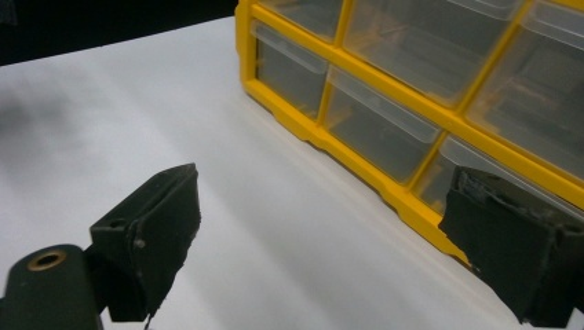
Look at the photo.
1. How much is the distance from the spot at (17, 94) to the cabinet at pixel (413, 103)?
45.5 centimetres
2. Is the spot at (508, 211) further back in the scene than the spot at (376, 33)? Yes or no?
No
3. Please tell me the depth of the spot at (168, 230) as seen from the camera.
7.5 centimetres
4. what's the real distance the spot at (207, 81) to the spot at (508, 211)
41.8 centimetres
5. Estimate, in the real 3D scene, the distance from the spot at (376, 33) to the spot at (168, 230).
23.2 centimetres
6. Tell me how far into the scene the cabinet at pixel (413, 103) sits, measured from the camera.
23.8 centimetres
